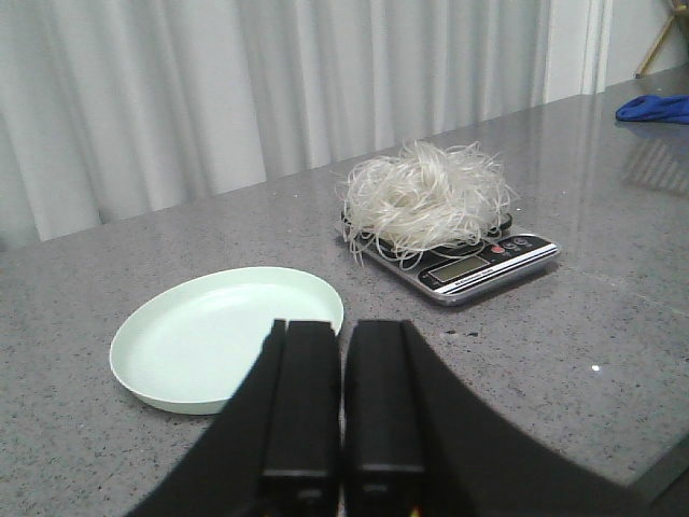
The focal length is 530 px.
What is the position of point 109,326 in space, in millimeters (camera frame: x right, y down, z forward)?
(-217, 85, 488)

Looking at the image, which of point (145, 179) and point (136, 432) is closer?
point (136, 432)

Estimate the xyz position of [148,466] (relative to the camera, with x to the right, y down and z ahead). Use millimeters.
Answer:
(-122, 143, 329)

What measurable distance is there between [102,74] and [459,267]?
0.539m

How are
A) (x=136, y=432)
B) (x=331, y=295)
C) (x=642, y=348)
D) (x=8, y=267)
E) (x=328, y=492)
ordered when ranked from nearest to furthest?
1. (x=328, y=492)
2. (x=136, y=432)
3. (x=642, y=348)
4. (x=331, y=295)
5. (x=8, y=267)

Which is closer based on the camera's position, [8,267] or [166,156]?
[8,267]

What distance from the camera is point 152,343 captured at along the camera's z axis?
0.445 meters

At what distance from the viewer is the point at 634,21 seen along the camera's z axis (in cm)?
120.3

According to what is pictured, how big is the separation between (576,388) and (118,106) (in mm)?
650

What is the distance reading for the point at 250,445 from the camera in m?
0.073

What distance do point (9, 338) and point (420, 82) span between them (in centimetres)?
76.0

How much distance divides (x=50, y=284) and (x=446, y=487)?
0.613 metres

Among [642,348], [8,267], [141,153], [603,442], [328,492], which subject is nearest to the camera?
[328,492]

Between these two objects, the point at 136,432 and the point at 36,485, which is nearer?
the point at 36,485

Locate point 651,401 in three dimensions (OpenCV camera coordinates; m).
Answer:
(0.194, 0.106, 0.338)

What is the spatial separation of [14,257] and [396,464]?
72.0 centimetres

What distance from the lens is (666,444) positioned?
30.7cm

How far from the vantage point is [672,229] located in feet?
1.799

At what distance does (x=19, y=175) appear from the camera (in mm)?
680

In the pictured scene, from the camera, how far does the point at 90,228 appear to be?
0.726 metres

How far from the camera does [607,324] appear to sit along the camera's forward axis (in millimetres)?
414

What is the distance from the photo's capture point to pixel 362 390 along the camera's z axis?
91 millimetres

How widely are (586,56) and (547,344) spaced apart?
95.9 centimetres
